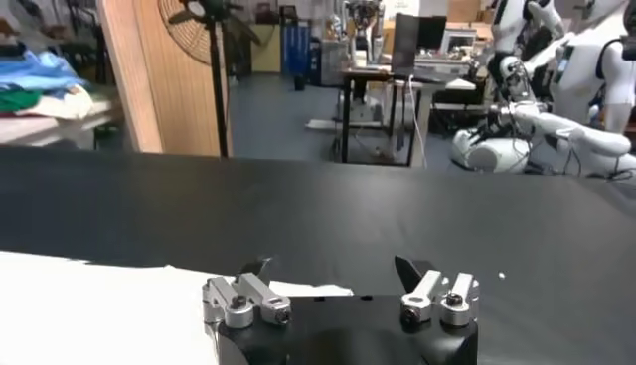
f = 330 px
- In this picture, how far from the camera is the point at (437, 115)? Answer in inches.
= 146
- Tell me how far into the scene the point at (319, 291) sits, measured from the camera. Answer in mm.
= 302
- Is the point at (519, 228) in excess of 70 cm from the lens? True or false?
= false
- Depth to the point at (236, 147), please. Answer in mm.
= 2980
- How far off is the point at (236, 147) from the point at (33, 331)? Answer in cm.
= 282
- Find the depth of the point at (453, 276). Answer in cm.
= 32
